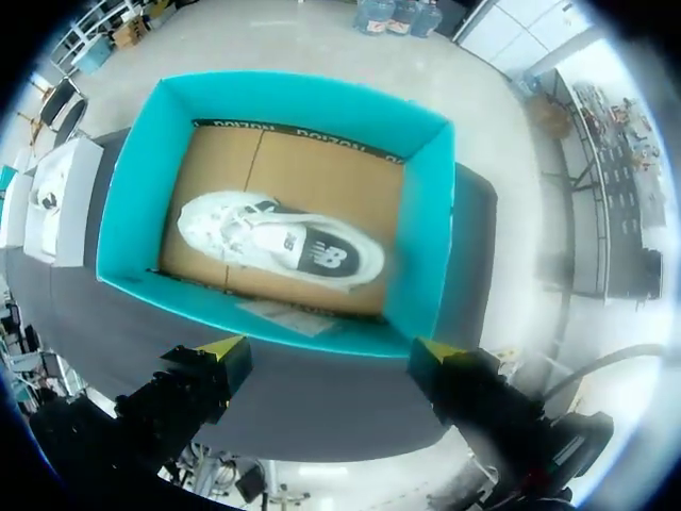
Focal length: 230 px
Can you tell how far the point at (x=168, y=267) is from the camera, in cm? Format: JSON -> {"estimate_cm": 30.9}
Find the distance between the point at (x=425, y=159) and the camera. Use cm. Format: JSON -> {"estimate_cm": 28.3}
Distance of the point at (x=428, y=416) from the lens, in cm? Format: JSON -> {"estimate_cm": 38.1}
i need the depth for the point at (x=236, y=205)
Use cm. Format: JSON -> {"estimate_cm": 25.7}
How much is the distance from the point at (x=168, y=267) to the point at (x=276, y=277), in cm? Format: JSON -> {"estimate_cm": 19.6}
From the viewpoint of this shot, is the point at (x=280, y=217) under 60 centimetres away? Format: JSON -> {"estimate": true}
